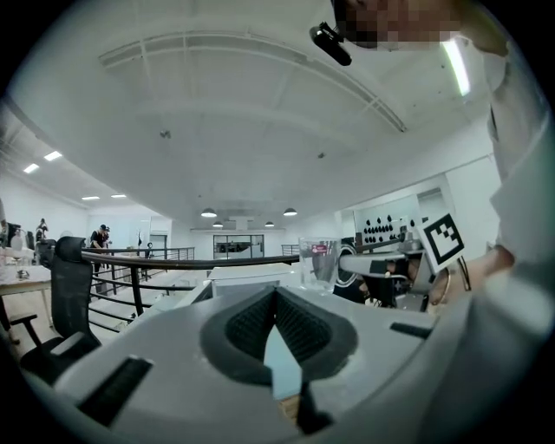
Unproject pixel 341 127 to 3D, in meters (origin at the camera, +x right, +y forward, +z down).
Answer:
(1.531, 2.564, -2.261)

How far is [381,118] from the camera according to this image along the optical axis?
2.092m

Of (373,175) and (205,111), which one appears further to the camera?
(373,175)

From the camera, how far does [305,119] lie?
2.402 m

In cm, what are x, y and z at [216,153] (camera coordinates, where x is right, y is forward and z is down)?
(-170.2, 322.1, -187.2)

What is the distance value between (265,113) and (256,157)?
4.910ft

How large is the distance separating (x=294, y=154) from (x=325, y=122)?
51.97 inches

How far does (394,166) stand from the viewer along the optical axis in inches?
103.00

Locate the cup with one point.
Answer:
[318, 259]

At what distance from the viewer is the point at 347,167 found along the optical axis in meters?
4.060

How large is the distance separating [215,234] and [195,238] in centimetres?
126.7

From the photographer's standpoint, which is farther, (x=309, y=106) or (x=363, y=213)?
(x=363, y=213)

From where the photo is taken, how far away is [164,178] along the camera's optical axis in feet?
10.090

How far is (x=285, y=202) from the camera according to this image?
6.802 m

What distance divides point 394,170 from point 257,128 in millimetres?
3591

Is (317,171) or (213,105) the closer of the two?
(213,105)

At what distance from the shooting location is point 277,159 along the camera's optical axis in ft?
12.416

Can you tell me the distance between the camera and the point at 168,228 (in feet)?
15.146
